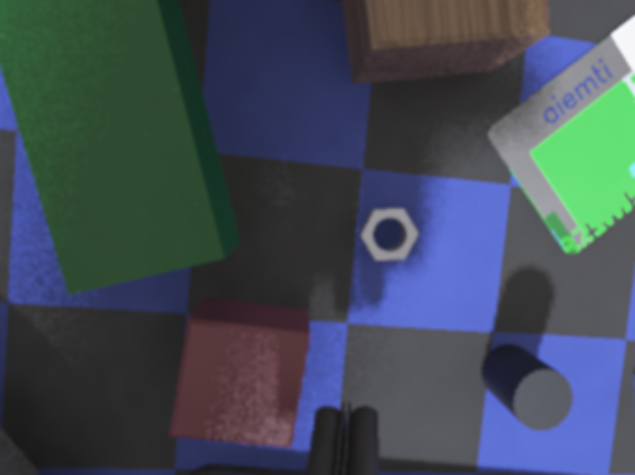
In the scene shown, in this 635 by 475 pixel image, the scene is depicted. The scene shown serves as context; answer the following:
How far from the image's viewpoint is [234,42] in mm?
175

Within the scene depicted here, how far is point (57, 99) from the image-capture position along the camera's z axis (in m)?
0.131

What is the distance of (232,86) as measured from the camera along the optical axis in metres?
0.176

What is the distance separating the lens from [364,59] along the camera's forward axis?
0.146m

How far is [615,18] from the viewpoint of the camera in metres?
0.179

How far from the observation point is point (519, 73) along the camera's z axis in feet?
0.587

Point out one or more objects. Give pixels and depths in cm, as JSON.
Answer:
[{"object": "block", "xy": [242, 373], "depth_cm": 15.0}, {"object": "card", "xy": [618, 122], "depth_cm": 18.1}, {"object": "cap", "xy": [527, 386], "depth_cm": 15.8}, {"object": "nut", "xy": [400, 246], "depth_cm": 17.6}]

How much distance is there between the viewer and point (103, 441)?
183 millimetres

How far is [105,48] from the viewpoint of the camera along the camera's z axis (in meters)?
0.131
